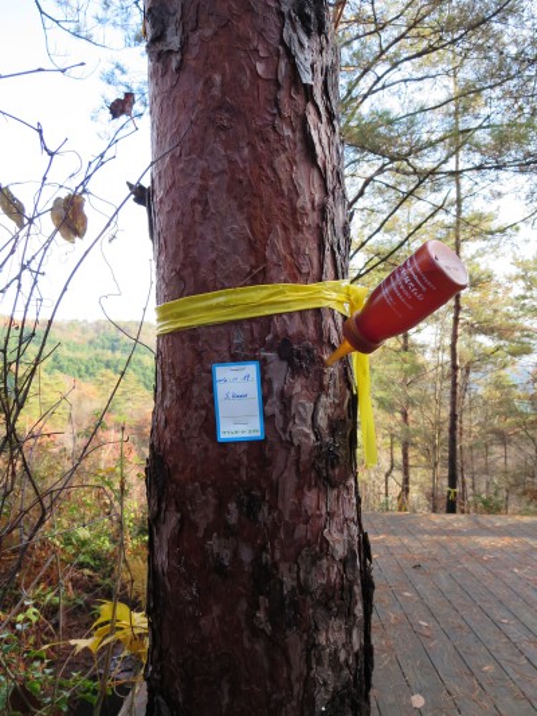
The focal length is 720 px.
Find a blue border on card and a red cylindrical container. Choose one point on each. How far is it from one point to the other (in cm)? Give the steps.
Blue border on card: pixel (259, 400), depth ≈ 88.1 cm
Red cylindrical container: pixel (404, 298), depth ≈ 83.3 cm
Offset in the image plane ≈ 20.7 cm
Depth offset = 88.1 - 83.3 = 4.8 cm
Straight-line distance = √(offset in the image plane² + depth offset²) = √(20.7² + 4.8²) = 21.2 cm
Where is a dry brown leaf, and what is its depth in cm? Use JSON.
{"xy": [70, 216], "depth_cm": 105.6}
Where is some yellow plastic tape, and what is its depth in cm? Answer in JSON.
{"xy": [271, 306], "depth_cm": 89.0}
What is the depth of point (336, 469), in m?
0.909
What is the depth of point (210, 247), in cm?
90.1
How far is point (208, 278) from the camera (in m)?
0.901
